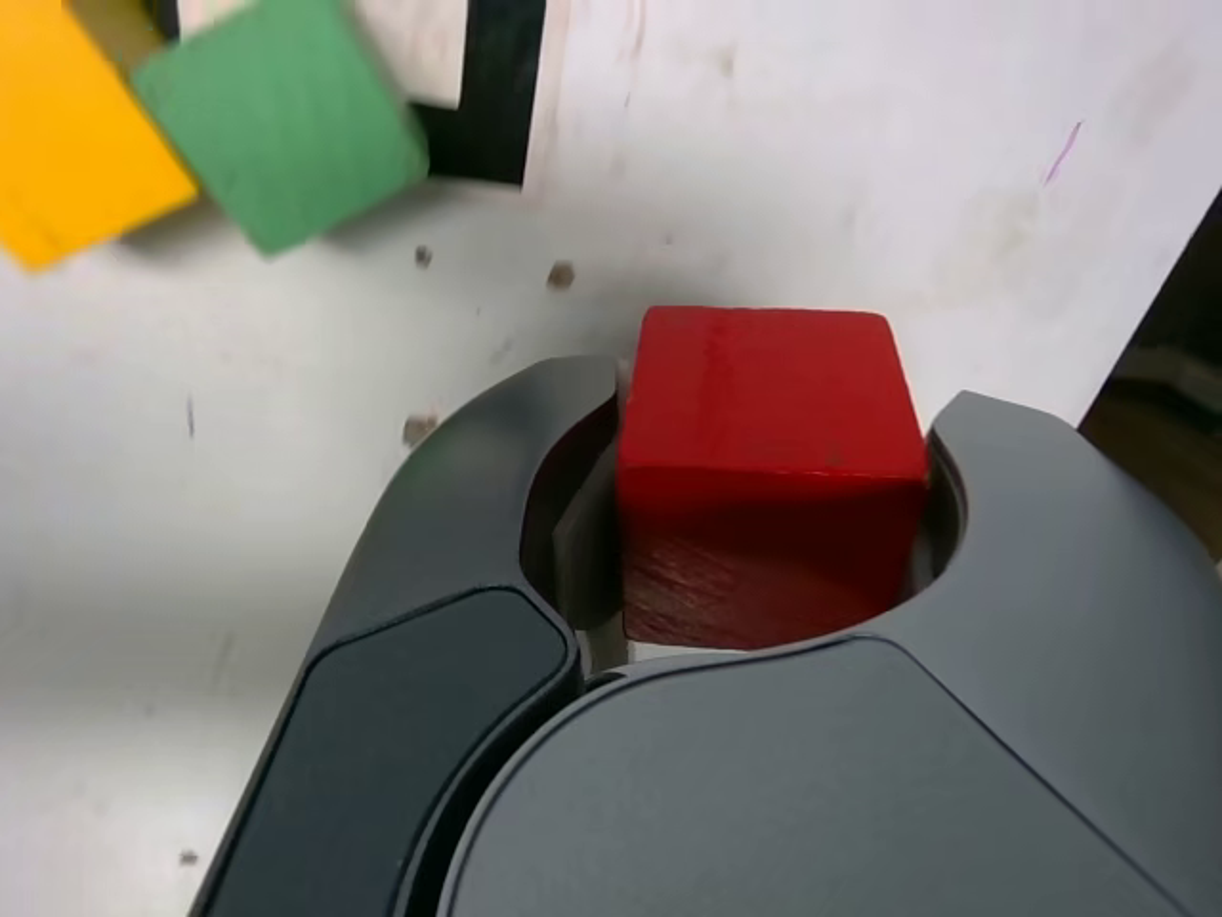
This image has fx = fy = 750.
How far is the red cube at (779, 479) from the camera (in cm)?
9.2
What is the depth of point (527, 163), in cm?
19.4
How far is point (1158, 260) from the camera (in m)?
0.252
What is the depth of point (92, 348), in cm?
19.5
